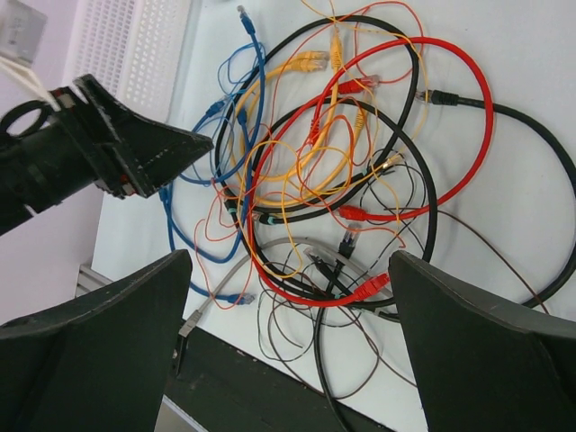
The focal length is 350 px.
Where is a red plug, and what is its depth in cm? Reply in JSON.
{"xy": [348, 211], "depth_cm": 36.2}
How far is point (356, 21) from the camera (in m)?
0.39
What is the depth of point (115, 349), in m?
0.09
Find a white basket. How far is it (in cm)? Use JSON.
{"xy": [148, 45], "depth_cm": 54.7}
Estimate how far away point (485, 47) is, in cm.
30.9
